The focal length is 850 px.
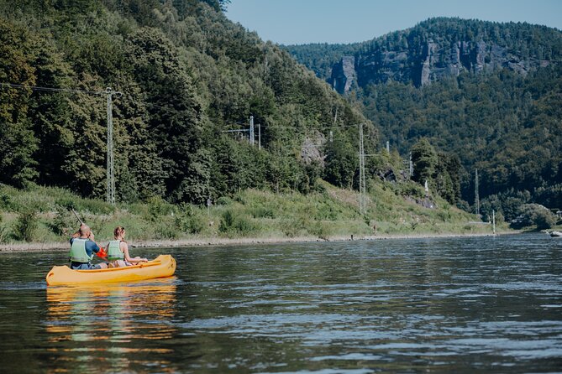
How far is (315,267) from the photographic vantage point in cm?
4044

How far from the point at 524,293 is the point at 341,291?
5.72 metres

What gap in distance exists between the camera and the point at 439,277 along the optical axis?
33000 mm

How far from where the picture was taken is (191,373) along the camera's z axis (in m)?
13.4

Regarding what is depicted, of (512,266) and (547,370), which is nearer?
(547,370)

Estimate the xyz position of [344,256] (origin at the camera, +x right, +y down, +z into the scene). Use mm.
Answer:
(3886, 4275, 52219)

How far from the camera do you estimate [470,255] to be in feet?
175

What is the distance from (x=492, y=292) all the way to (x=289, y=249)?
3658cm

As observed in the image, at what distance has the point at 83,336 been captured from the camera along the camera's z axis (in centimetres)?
1764

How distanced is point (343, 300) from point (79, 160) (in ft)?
185

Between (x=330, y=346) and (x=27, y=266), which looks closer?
(x=330, y=346)

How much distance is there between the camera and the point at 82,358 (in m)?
15.0

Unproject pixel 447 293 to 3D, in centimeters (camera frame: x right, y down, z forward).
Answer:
(518, 331, 2636)

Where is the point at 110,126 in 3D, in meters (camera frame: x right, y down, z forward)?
(-13.02, -4.65, 64.62)

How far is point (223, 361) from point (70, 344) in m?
3.86

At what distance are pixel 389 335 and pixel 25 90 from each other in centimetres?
6401

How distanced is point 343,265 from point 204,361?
28005 millimetres

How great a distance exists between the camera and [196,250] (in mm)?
61312

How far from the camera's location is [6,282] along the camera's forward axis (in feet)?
102

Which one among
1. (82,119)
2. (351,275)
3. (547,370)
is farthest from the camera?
(82,119)

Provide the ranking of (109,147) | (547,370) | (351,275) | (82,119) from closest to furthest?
1. (547,370)
2. (351,275)
3. (109,147)
4. (82,119)

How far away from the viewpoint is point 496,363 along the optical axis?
551 inches

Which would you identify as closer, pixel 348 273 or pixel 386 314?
pixel 386 314
